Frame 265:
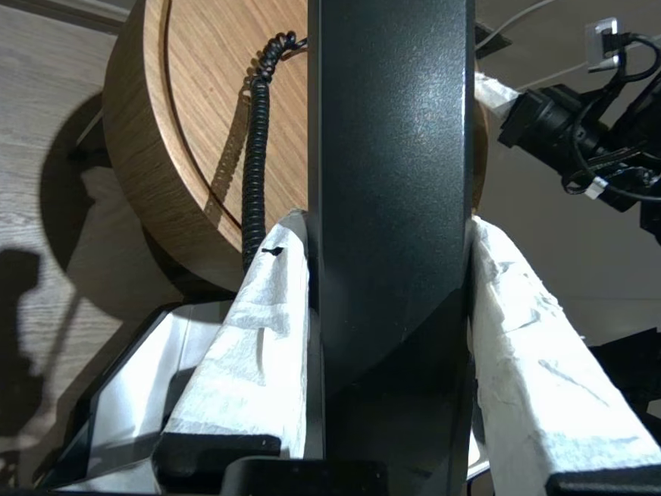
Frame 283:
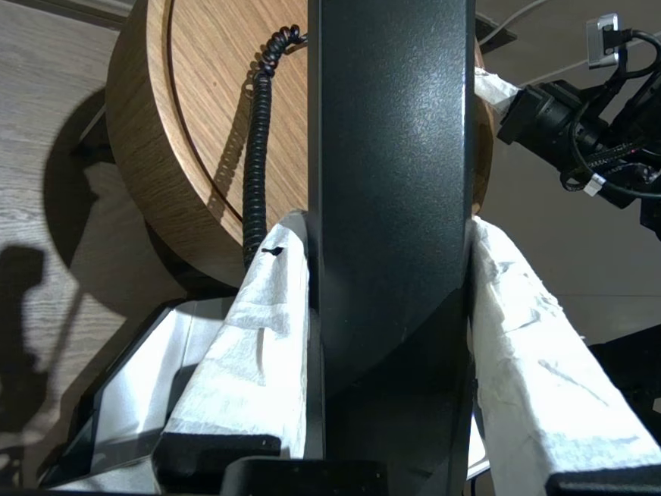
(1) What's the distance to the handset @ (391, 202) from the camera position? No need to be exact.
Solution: The handset @ (391, 202) appears at a camera distance of 9 cm.
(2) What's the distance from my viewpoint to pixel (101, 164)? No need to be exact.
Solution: Pixel (101, 164) sits 89 cm from the camera.
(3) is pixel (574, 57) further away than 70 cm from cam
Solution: Yes.
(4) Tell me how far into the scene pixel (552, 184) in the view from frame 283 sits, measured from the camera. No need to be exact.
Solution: From the lens, pixel (552, 184) in the view from frame 283 is about 109 cm away.
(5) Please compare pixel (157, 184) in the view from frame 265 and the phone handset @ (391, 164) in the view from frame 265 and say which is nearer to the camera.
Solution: Depth-wise, of pixel (157, 184) in the view from frame 265 and the phone handset @ (391, 164) in the view from frame 265, the nearer is the phone handset @ (391, 164) in the view from frame 265.
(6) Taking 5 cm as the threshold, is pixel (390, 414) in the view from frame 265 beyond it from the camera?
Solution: Yes.
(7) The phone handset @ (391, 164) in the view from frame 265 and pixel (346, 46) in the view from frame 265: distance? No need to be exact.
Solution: The phone handset @ (391, 164) in the view from frame 265 and pixel (346, 46) in the view from frame 265 sit about 2 cm from each other.
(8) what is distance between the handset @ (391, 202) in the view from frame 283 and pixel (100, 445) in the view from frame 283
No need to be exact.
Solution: The segment joining the handset @ (391, 202) in the view from frame 283 and pixel (100, 445) in the view from frame 283 has a length of 69 cm.
